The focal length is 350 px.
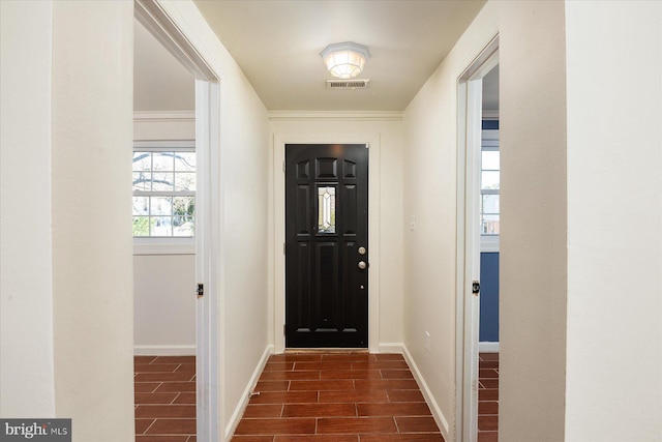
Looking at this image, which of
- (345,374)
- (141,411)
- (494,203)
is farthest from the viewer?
(494,203)

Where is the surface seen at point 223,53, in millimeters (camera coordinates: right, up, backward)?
(-621, 973, -2031)

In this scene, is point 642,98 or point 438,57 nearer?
point 642,98

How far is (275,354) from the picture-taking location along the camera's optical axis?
11.2 ft

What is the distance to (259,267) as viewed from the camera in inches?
116

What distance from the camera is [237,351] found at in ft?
7.48

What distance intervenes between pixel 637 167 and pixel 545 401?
0.66m

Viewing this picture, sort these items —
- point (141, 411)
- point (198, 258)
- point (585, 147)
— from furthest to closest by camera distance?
point (141, 411) > point (198, 258) > point (585, 147)

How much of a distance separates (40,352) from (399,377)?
2.69 meters

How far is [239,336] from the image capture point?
233 centimetres

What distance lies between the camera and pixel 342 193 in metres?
3.46

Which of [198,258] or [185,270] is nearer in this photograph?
[198,258]

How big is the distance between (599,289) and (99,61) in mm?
1398

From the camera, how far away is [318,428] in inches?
86.3

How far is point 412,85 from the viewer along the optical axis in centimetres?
270

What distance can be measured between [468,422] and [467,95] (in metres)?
1.84

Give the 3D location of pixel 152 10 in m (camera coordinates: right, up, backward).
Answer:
(-0.64, 0.76, -1.26)

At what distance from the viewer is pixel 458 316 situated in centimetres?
198

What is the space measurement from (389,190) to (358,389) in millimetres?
1821

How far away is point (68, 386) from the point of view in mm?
787

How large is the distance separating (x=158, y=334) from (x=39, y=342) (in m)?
3.02

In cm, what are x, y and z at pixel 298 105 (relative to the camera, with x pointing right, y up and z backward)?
(-30, 106, -319)
